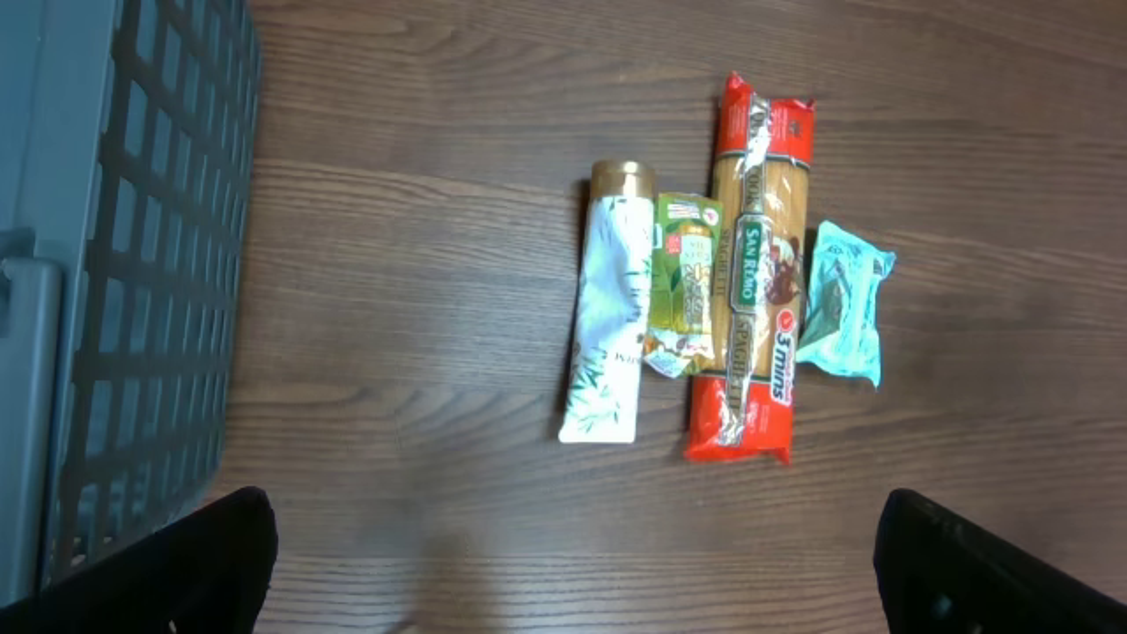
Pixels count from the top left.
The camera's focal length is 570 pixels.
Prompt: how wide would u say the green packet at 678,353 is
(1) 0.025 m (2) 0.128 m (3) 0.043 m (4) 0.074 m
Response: 3

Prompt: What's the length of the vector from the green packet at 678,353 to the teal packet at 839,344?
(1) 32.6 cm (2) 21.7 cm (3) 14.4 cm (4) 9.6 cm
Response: 3

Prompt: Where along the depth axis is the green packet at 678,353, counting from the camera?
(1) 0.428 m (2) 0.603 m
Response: 1

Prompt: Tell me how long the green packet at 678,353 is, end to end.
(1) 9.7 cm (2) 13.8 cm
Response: 2

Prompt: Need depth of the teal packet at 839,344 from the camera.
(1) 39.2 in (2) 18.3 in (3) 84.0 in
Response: 2

